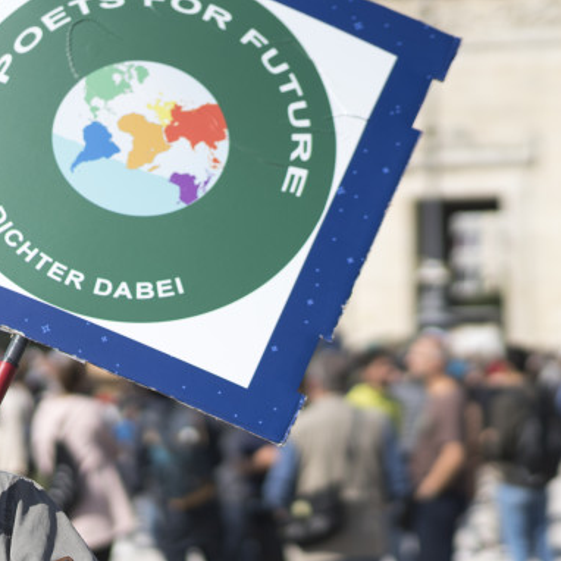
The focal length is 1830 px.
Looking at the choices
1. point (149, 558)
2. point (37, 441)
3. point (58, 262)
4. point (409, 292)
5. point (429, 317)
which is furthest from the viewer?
point (409, 292)

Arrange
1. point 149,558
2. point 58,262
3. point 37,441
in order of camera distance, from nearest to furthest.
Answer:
point 58,262, point 37,441, point 149,558

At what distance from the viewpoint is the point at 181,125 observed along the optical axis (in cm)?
307

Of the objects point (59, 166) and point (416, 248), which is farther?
point (416, 248)

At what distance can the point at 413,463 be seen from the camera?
10.3 m

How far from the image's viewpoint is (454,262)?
77.5 m

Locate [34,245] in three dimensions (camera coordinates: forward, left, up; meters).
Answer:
(2.98, 0.40, 0.06)

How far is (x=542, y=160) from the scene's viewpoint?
181ft

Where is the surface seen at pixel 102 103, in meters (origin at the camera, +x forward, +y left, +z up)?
(3.06, 0.30, 0.30)

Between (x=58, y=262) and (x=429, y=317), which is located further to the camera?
(x=429, y=317)

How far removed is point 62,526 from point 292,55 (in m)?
0.92

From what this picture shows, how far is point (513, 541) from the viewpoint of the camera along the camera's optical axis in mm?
10687

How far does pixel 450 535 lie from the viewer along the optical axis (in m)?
10.0

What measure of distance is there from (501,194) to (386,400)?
4450cm

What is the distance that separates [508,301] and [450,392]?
148 feet

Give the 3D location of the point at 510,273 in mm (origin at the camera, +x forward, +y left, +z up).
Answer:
(55167, -6919, 199)

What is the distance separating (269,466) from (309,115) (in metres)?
6.94

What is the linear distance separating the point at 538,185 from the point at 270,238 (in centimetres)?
5290

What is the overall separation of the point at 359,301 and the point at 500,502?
44.9 metres

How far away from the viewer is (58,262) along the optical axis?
117 inches

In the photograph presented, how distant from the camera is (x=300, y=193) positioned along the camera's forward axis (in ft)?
10.0

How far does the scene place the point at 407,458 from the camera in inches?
438

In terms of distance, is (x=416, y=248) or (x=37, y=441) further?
(x=416, y=248)
